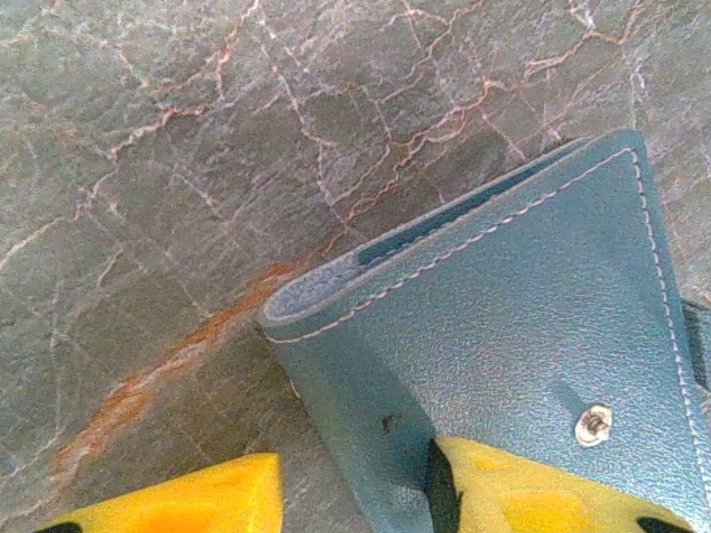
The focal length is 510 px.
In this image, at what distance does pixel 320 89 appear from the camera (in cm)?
8.6

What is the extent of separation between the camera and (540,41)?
100 mm

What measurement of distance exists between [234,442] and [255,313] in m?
0.025

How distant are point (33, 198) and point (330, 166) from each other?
4.6cm

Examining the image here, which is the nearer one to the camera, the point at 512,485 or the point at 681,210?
the point at 512,485

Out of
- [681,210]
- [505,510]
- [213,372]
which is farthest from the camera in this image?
[681,210]

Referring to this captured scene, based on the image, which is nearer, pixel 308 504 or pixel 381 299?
pixel 381 299

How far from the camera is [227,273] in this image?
0.088 metres

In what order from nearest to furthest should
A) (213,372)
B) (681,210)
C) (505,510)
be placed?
(505,510), (213,372), (681,210)

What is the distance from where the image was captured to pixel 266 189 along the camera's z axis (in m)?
0.087

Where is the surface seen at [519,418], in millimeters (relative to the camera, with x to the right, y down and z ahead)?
(30, 28, 93)

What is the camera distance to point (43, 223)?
0.248ft

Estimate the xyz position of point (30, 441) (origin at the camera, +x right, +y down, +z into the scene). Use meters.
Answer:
(-0.053, 0.028, 0.082)

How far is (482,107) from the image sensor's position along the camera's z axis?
0.322 feet

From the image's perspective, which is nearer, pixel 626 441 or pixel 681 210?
pixel 626 441

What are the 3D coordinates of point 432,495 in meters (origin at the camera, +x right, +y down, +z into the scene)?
(0.013, 0.040, 0.088)

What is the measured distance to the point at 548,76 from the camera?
102mm

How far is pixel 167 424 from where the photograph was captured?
0.294 feet

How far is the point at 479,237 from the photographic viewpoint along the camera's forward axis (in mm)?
82

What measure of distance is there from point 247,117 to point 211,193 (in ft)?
0.044

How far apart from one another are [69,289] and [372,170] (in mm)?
54

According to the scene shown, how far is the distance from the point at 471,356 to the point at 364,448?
0.078ft

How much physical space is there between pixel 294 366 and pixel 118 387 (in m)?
0.031
